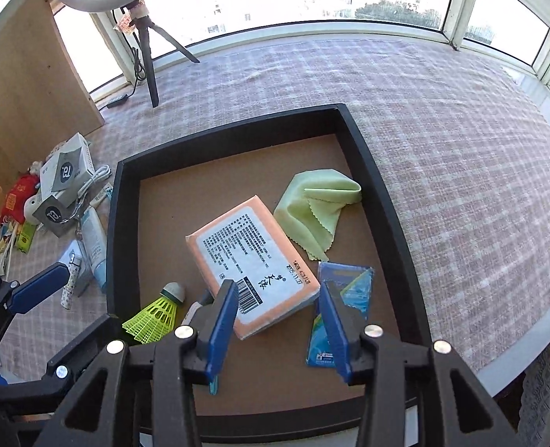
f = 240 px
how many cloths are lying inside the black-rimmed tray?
There is one cloth in the tray.

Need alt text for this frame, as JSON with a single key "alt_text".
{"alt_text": "Wrist camera view of a gripper over a black-rimmed tray holding a labelled pack, a cloth, a shuttlecock and a blue packet, on a checked cloth by a window"}

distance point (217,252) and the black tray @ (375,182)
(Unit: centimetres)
16.9cm

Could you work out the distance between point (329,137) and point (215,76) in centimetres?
27.0cm

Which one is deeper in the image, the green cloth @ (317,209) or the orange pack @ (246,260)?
the green cloth

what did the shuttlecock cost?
Can't tell from the photo.

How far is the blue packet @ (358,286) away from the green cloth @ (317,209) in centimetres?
9.1cm

